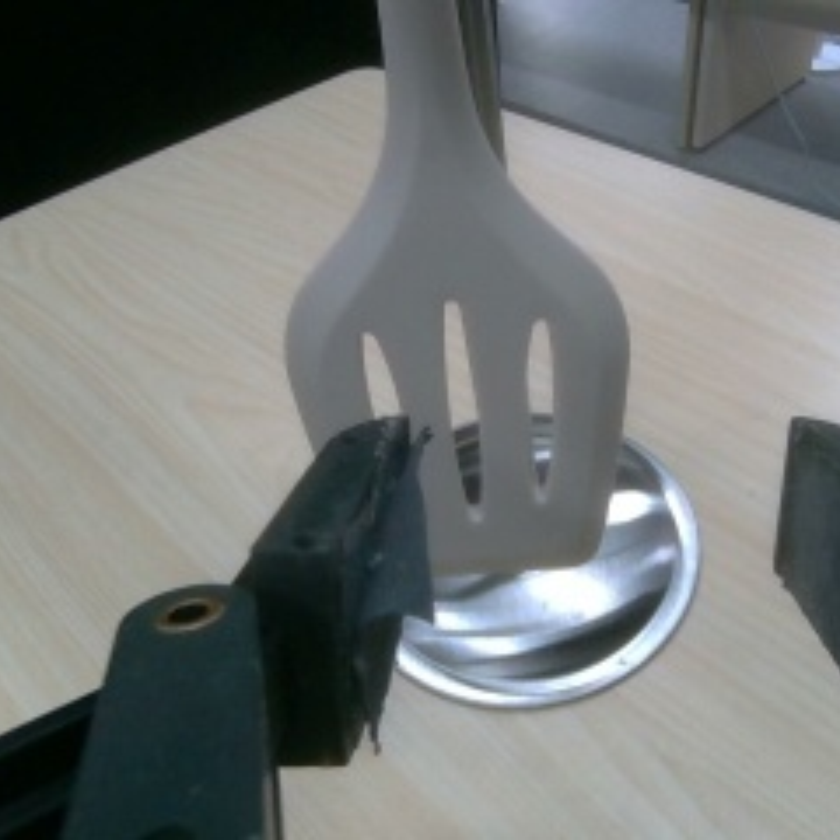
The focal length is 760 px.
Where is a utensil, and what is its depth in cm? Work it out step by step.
Pixel: (449, 243)
Opposite edges: (302, 287), (610, 287)
Size in pixels = 610 - 302 = 308 px
Real size ≈ 6.7 cm
Depth = focal length × real size / size in pixels = 760 × 6.7 / 308 = 16.5 cm
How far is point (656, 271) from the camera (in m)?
0.454
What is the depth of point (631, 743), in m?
0.264
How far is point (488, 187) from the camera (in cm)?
15.3
